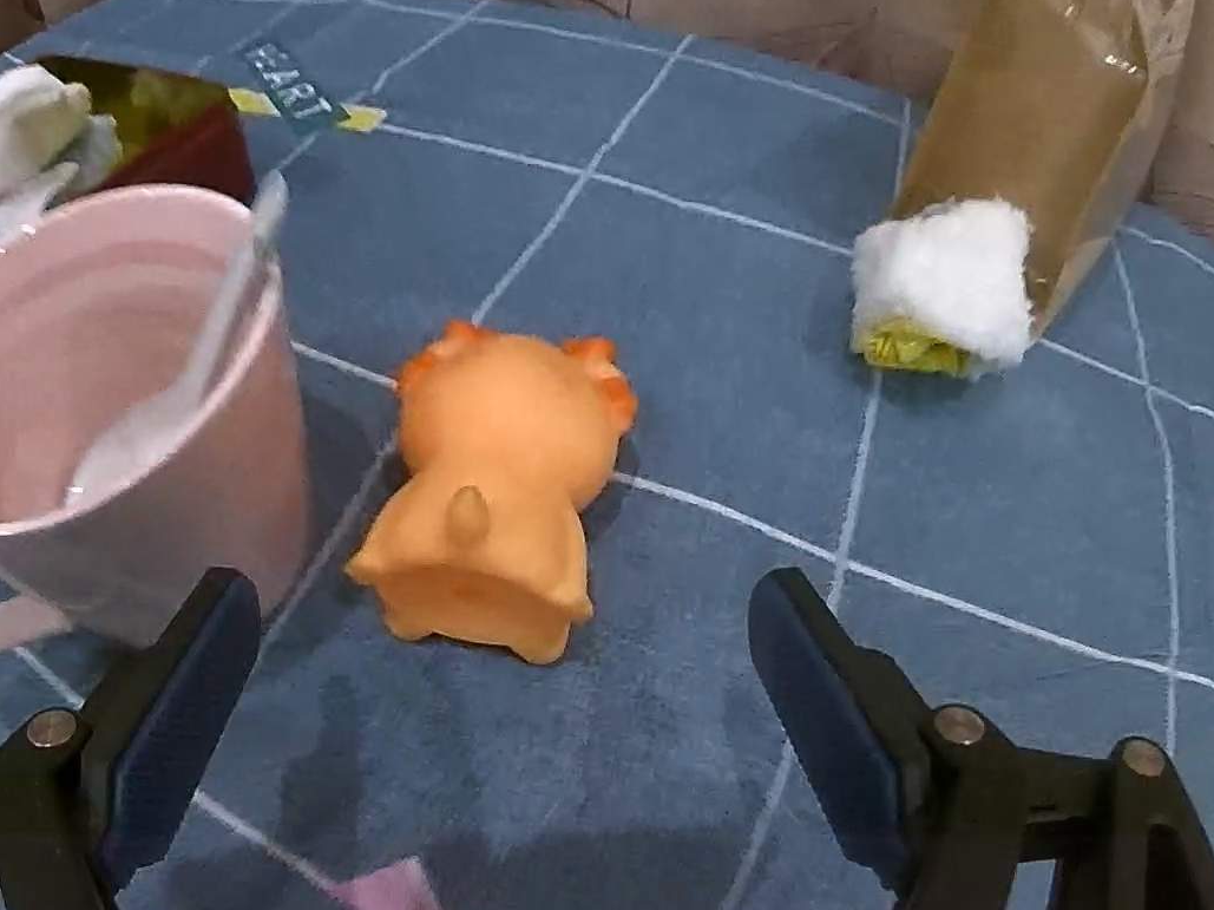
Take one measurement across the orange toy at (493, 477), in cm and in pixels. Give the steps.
Physical size ≈ 7.0 cm
Edge pixels: (458, 639), (524, 337)
Size in the image = sqrt((524 - 458)^2 + (639 - 337)^2) = 309 px
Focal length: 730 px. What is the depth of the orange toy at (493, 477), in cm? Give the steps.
Distance from the camera = focal length * physical size / size in the image = 730 * 7.0 / 309 = 16.5 cm
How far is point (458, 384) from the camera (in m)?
0.160
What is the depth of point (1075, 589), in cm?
15.8
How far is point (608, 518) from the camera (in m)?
0.183
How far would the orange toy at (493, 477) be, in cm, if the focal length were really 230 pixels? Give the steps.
Distance from the camera = focal length * physical size / size in the image = 230 * 7.0 / 309 = 5.2 cm
